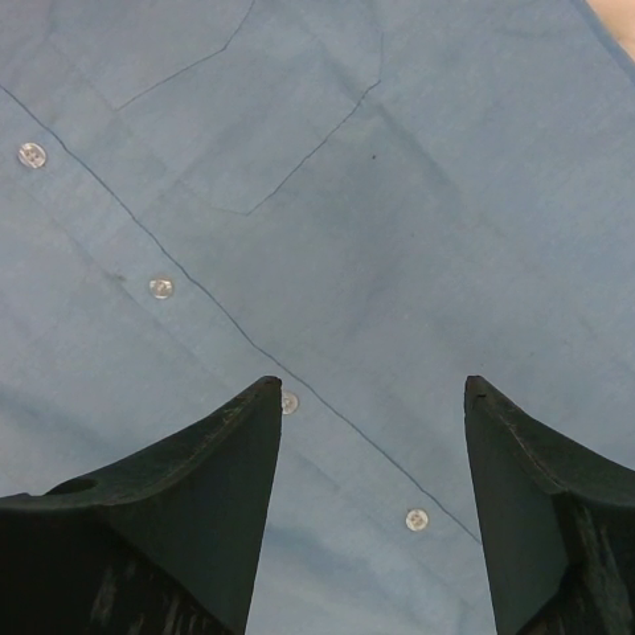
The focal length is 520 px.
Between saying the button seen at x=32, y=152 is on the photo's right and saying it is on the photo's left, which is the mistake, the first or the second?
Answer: the first
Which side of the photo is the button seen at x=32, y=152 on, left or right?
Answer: left
